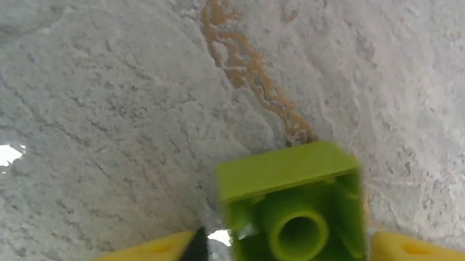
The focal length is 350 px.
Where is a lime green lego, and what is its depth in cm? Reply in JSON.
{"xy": [291, 201], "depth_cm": 7.8}
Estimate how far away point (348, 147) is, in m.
0.10
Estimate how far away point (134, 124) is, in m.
0.09
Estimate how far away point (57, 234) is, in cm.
8.7
